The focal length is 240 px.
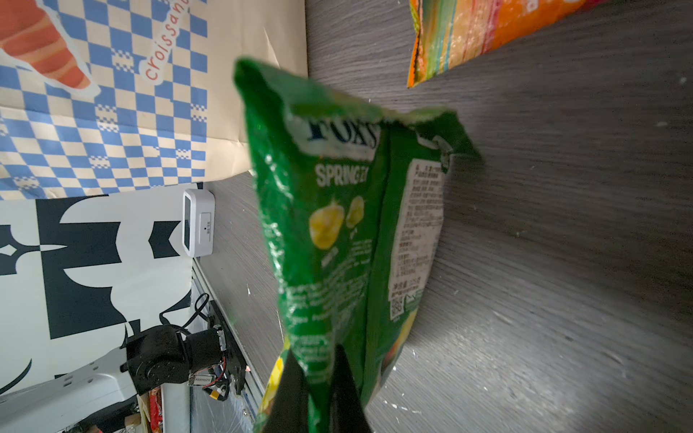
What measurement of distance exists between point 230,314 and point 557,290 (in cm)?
49.3

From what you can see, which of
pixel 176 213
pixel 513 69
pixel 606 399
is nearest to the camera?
pixel 606 399

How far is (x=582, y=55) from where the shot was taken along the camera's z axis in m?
0.107

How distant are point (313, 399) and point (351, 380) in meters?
0.013

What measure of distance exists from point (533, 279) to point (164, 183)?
285mm

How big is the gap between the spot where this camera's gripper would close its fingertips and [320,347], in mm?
34

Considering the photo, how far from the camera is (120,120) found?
0.548 feet

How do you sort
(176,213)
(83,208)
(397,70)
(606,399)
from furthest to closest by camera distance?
(176,213) → (83,208) → (397,70) → (606,399)

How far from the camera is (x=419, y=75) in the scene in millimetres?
151

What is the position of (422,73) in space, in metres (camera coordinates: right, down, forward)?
(0.056, -0.083, 0.149)

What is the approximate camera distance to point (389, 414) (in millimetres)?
190

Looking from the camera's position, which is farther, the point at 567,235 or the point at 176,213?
the point at 176,213

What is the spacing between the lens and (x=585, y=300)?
0.108 metres

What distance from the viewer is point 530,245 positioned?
12.1 centimetres

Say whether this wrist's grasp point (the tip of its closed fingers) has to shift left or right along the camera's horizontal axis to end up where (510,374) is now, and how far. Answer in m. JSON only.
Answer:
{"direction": "right", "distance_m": 0.097}

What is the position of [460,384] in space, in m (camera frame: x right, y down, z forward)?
(0.079, 0.096, 0.149)

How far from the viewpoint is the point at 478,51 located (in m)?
0.127

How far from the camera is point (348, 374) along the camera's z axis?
0.250 feet

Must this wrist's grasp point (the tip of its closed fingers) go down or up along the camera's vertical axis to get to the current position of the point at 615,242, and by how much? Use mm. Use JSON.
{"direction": "up", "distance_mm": 41}

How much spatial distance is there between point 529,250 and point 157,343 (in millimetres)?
505

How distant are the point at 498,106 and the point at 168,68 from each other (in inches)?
8.46

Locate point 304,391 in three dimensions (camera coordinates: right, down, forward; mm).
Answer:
(-7, 43, 64)

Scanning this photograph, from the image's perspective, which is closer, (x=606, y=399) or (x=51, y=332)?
(x=606, y=399)

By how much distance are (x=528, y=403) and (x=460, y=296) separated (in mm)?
55

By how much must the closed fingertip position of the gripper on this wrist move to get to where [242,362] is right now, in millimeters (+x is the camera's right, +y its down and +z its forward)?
(-154, 182, 323)

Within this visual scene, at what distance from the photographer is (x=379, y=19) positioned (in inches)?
7.35

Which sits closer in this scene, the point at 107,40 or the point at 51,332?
the point at 107,40
